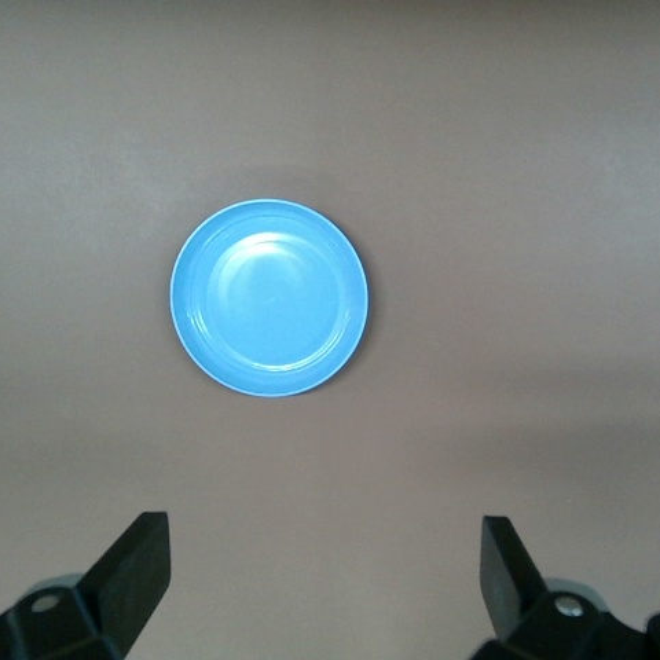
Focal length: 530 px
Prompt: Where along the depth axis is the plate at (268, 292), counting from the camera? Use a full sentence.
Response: The range from the camera to the plate at (268, 292) is 547 mm.

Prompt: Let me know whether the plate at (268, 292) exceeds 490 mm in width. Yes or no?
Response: no

